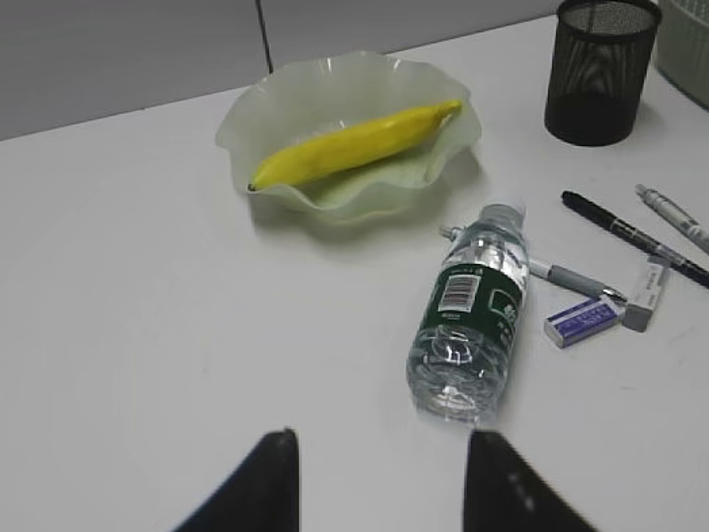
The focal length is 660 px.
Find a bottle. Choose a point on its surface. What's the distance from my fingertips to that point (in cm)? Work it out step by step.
Where the fingertips would meet: pixel (380, 496), depth ≈ 12.0 cm
Bottle: pixel (466, 337), depth ≈ 38.0 cm
Forward = object depth - fingertip depth = 38.0 - 12.0 = 26.0 cm
Right of the fingertips ≈ 5.5 cm
Down from the fingertips ≈ -1.4 cm
Total distance = √(forward² + right² + down²) = √(26.0² + 5.5² + (-1.4)²) = 26.6 cm
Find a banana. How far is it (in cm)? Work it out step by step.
Position in the image: (363, 142)
Edge pixels: (252, 177), (453, 116)
Size in the image = √((453 - 252)² + (177 - 116)²) = 210 px
True size ≈ 17.5 cm
Distance = focal length · true size / size in the image = 660 · 17.5 / 210 = 55.0 cm
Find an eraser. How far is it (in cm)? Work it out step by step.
Position in the image: (586, 318)
Edge pixels: (548, 336), (615, 306)
Size in the image = √((615 - 548)² + (336 - 306)²) = 73 px
True size ≈ 5.0 cm
Distance = focal length · true size / size in the image = 660 · 5.0 / 73 = 45.2 cm
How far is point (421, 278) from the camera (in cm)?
49.2
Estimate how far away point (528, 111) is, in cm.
62.9
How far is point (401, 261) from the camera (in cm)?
50.5
